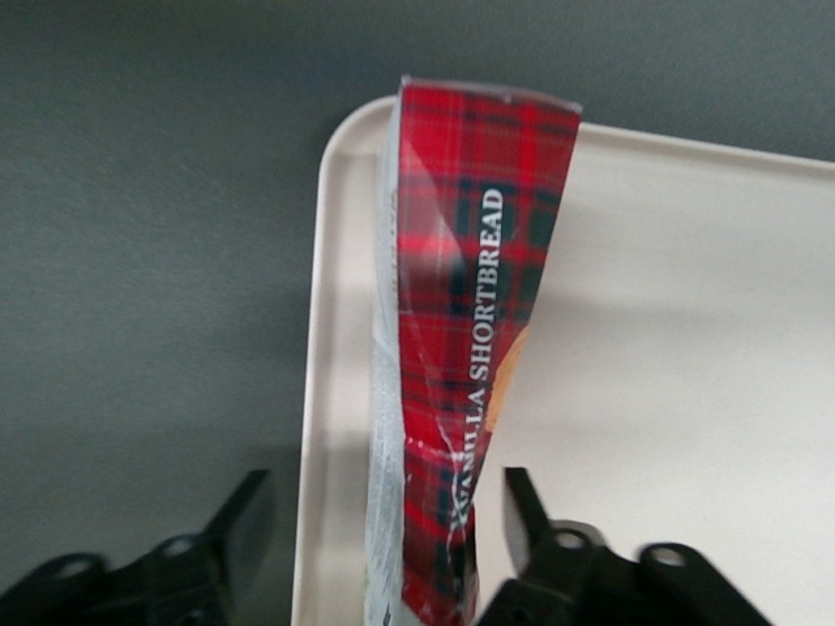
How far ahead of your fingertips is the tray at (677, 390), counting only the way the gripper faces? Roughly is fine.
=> 8 centimetres.
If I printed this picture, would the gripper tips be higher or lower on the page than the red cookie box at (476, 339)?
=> The gripper tips are lower in the picture.
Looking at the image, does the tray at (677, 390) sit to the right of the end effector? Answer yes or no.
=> yes
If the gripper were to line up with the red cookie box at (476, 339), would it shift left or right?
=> Pretty sure it's right.
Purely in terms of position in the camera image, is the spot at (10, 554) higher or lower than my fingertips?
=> The spot at (10, 554) is lower in the camera image.
